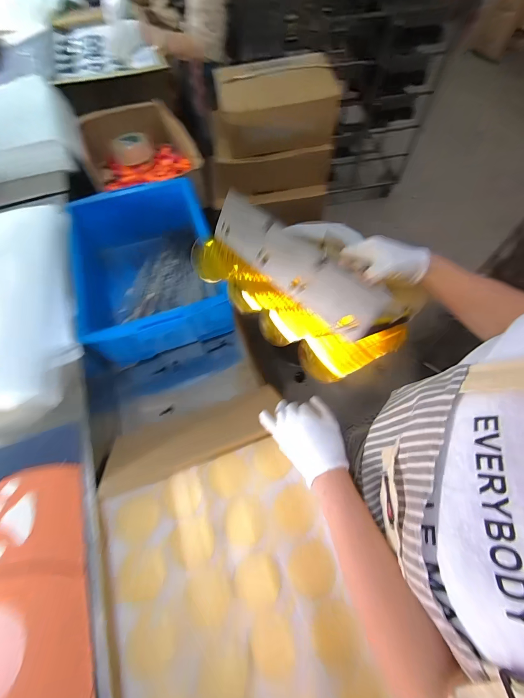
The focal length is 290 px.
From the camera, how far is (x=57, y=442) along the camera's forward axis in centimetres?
45.8

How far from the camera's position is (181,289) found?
748 mm

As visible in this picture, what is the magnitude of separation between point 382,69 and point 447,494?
6.205 ft

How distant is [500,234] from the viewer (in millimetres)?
1764

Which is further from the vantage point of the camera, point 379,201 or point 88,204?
point 379,201

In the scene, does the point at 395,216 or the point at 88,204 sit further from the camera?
the point at 395,216

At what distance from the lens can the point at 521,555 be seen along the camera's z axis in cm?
17.4

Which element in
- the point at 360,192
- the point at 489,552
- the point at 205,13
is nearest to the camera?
the point at 489,552

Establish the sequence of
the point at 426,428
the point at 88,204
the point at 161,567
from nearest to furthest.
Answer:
the point at 426,428
the point at 161,567
the point at 88,204

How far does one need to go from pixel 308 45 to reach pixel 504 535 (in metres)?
2.26

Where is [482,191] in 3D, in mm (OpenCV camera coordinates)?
(1546, -1108, 2034)

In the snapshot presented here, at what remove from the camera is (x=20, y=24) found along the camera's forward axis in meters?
1.19

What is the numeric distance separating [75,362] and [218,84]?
97.9cm

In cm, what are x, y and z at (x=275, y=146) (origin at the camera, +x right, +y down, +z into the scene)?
(4.6, -70.8, 101.1)

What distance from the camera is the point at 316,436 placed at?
0.40m

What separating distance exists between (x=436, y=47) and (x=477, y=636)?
206.0cm

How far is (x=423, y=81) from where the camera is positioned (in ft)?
4.69

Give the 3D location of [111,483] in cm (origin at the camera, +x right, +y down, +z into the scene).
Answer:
(-22.5, 20.2, 43.5)

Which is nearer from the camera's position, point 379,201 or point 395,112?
point 395,112

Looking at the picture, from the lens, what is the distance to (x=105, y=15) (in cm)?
107.3

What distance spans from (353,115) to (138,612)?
2.74 m

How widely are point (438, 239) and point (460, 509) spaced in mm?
2208

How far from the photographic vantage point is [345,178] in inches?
72.08
